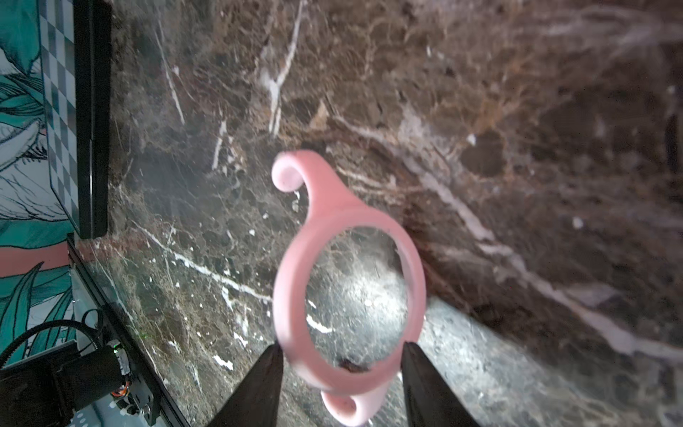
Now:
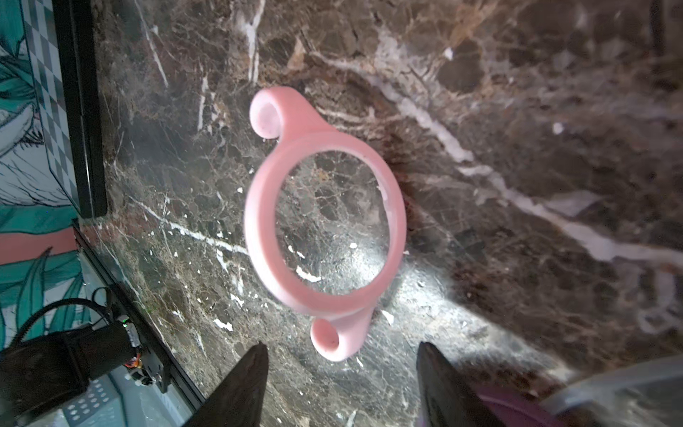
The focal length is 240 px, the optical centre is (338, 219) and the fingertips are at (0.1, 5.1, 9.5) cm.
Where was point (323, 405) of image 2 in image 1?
out of view
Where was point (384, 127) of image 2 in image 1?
[405, 195]
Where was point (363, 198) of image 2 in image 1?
[381, 258]
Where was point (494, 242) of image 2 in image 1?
[513, 320]
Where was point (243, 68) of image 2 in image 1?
[264, 120]
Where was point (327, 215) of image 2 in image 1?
[342, 269]
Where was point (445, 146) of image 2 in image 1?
[466, 222]
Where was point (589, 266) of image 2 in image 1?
[609, 356]
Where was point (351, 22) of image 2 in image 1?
[376, 96]
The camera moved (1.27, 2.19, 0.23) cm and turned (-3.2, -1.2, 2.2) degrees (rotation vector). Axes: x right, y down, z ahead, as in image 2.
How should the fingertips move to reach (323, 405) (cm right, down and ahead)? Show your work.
In image 1: out of view, so can't triangulate
Estimated depth: about 17.6 cm
Right of the camera: about -1.0 cm
Down from the camera: about 12.8 cm
From the fingertips = (right, down, depth) - fingertips = (-1.0, 12.8, 17.6) - (0.1, 5.1, 9.5) = (-1.1, 7.7, 8.1) cm
Would the fingertips close on that exact spot? no
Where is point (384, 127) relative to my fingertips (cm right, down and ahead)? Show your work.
In image 1: (405, 195)
Lens distortion: small
Without the rotation = (405, 195) rotated by (3.2, 1.2, -2.2) degrees = (410, 178)
Parallax in y = 178 - 127 = 51 px
Pixels from centre = 178 - 219 = -41 px
Depth = (focal length * move down - pixels from centre * move ahead) / parallax = (240 * 2.19 - (-41) * 0.23) / 51 = (525.6 - (-9.43)) / 51 = 535.03 / 51 = 10.5 cm
Right of the camera: about 2.0 cm
Down from the camera: about -3.8 cm
From the fingertips = (right, down, depth) - fingertips = (2.0, -3.8, 10.5) - (0.1, 5.1, 9.5) = (1.9, -8.9, 1.0) cm
Would the fingertips close on that exact spot? no
